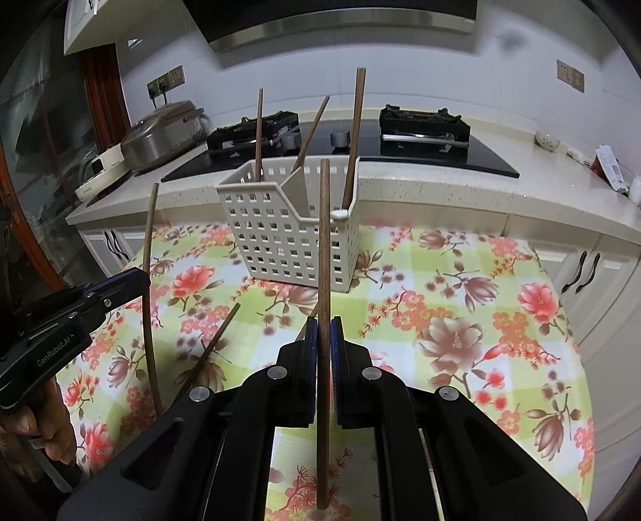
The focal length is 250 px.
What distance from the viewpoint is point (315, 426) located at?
0.618ft

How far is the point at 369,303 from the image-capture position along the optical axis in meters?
0.291

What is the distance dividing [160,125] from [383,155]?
2.431 feet

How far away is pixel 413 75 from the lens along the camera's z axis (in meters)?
0.626

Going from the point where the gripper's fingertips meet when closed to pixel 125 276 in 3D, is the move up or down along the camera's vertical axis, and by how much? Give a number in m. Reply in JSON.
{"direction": "up", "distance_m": 0.028}

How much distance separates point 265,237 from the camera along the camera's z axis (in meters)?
0.282

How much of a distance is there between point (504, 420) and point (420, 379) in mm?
106

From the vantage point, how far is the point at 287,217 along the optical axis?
249mm

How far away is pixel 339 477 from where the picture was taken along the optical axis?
0.491ft

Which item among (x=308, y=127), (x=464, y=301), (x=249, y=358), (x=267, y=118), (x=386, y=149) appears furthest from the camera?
(x=308, y=127)

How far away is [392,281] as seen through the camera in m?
0.313

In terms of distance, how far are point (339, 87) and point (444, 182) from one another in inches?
26.36

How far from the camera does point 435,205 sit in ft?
1.156

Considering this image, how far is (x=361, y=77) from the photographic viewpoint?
0.205m

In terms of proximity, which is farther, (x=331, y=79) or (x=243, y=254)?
(x=331, y=79)

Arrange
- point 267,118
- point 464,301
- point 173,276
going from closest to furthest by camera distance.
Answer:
point 464,301, point 173,276, point 267,118

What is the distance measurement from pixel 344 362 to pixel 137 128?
971 millimetres

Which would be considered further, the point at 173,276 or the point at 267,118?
the point at 267,118

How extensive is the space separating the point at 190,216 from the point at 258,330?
0.357m

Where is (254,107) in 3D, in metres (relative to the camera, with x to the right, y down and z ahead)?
(-0.271, -0.634, 0.822)

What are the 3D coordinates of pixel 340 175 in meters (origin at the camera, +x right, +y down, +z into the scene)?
(0.022, -0.107, 0.281)

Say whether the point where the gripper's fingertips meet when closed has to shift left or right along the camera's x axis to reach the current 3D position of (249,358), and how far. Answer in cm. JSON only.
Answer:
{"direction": "left", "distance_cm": 8.0}

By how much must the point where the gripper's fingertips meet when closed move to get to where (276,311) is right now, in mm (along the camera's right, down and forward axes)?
(-57, 21, 167)

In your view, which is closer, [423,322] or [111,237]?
[423,322]

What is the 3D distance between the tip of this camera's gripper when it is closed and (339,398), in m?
0.057

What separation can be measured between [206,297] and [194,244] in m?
0.168

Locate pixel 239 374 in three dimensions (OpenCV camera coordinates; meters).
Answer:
(-0.088, 0.117, 0.235)
